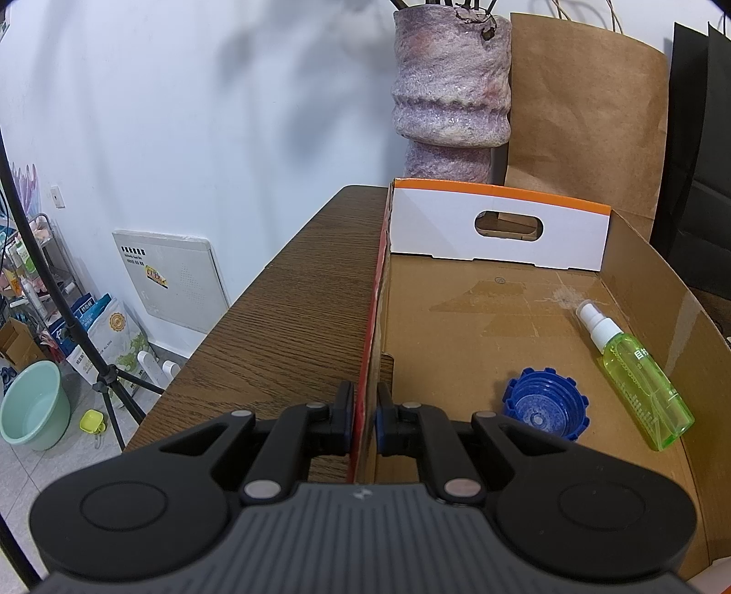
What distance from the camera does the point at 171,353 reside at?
3.574ft

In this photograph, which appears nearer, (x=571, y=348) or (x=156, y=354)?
(x=571, y=348)

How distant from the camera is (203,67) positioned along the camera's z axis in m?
0.447

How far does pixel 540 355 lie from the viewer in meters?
0.223

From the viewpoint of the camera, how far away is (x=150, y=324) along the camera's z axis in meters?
1.039

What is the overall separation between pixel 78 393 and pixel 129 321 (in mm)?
486

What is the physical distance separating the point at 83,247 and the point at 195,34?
945 mm

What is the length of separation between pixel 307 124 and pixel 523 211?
13.97 inches

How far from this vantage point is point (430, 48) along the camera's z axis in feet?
0.844

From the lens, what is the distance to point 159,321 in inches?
39.14

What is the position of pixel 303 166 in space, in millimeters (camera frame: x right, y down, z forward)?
(-100, -212, 523)

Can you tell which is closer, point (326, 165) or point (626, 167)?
point (626, 167)

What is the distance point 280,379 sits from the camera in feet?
0.719

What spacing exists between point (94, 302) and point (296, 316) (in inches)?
54.00

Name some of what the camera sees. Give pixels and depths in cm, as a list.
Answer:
- cardboard box (457, 292): 27.9 cm
- vase (451, 91): 27.5 cm
- table (284, 301): 28.1 cm
- bottle cap (544, 406): 17.3 cm
- spray bottle (636, 371): 16.9 cm
- paper bag (585, 114): 28.6 cm

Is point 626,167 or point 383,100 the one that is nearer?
point 626,167

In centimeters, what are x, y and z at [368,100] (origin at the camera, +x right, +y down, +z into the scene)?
(0.4, -27.7, 42.7)

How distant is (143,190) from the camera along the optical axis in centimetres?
66.9
